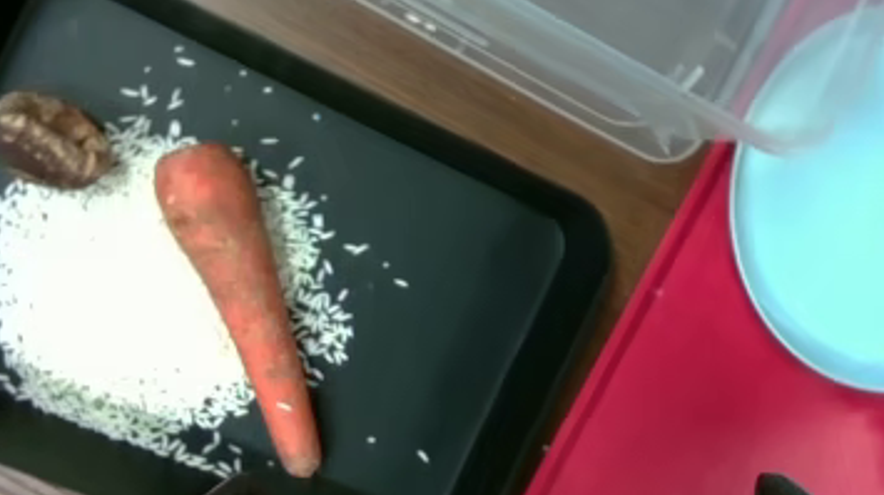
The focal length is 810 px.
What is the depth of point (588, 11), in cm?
36.6
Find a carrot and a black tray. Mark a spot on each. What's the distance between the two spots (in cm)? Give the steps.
Carrot: at (207, 200), depth ≈ 30.3 cm
Black tray: at (48, 21), depth ≈ 32.4 cm
Difference across the image ≈ 10.4 cm
Depth difference = 32.4 - 30.3 = 2.1 cm
Straight-line distance = √(difference across the image² + depth difference²) = √(10.4² + 2.1²) = 10.6 cm
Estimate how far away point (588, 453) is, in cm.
37.8
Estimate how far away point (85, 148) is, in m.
0.32
